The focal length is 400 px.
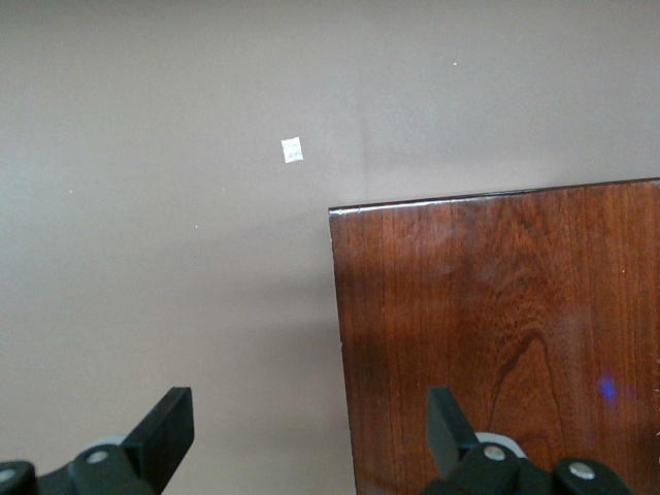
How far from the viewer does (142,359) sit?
0.581 metres

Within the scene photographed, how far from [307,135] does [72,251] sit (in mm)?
374

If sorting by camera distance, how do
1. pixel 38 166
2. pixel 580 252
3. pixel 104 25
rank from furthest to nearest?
pixel 38 166 > pixel 104 25 > pixel 580 252

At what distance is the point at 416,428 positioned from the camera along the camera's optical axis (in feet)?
1.114

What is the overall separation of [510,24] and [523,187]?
197 millimetres

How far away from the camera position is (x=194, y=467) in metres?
0.598

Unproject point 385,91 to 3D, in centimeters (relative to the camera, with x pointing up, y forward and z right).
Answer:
(20.3, 50.3, 6.6)

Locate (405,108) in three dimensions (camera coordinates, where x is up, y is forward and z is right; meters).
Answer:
(0.181, 0.504, 0.092)

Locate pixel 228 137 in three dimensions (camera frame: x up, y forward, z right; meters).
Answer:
(0.151, 0.527, -0.138)

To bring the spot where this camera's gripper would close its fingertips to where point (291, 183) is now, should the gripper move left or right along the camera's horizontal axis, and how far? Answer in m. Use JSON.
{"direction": "left", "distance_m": 0.045}

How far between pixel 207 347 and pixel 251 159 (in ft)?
0.889

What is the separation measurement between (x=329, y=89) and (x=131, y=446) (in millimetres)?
476

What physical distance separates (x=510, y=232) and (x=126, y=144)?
49.5cm

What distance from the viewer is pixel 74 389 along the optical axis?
597 millimetres

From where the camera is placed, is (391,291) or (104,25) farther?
(104,25)

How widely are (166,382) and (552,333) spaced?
20.13 inches

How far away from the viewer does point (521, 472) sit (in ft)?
0.324

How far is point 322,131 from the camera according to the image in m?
0.516

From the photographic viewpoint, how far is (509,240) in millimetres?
313

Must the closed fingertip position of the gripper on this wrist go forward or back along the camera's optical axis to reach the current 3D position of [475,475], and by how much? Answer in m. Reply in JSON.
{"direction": "back", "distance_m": 0.067}

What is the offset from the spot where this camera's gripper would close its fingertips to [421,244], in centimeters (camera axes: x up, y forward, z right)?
(6.8, 15.4, 8.0)

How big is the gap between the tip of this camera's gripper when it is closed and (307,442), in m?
0.467

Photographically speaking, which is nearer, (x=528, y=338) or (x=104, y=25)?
(x=528, y=338)

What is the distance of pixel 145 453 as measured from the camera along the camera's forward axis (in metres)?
0.117

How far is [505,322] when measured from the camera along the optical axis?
32.2 cm

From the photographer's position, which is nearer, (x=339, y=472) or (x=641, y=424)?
(x=641, y=424)

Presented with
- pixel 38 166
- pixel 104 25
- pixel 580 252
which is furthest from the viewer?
pixel 38 166
